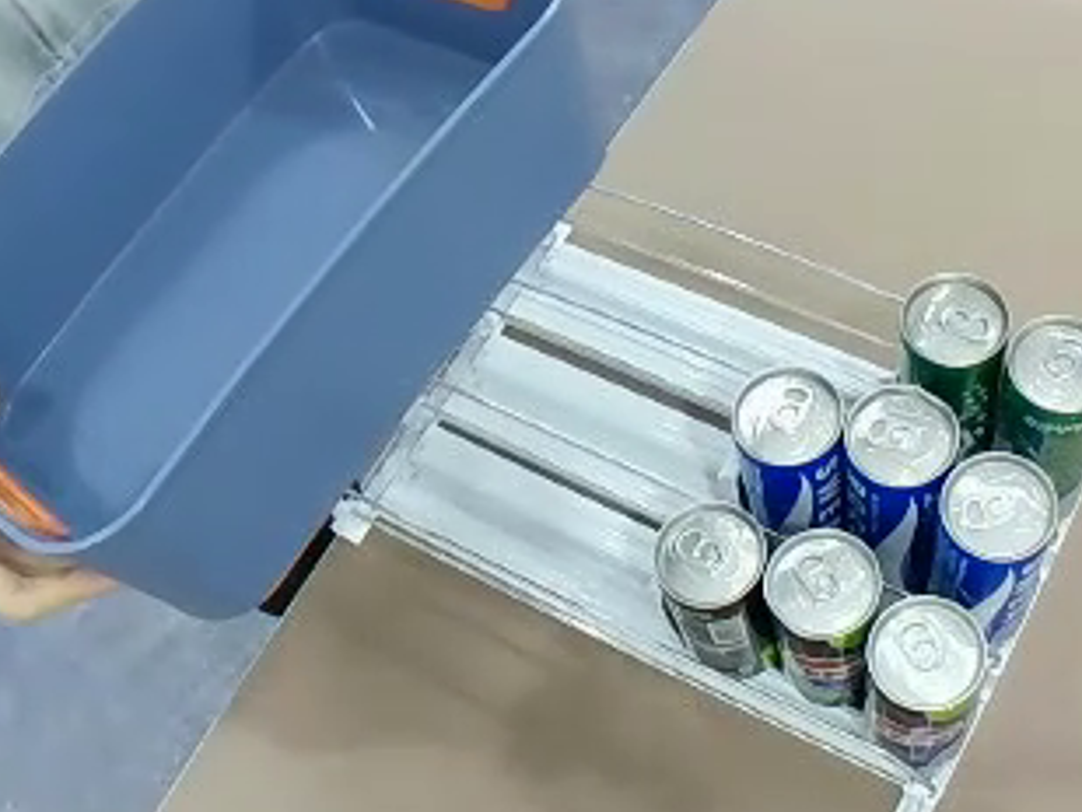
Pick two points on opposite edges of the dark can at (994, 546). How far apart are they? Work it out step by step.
Actual size ≈ 4.8 cm
Opposite edges: (938, 528), (1041, 562)
Size in pixels = √((1041 - 938)² + (562 - 528)²) = 108 px
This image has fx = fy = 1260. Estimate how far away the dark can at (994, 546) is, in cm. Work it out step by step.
Depth = focal length × actual size / size in pixels = 1260 × 4.8 / 108 = 56.0 cm
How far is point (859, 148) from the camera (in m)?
0.79
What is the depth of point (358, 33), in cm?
60.4
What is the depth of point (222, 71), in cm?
57.7
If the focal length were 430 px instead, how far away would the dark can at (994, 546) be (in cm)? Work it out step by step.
Depth = focal length × actual size / size in pixels = 430 × 4.8 / 108 = 19.1 cm
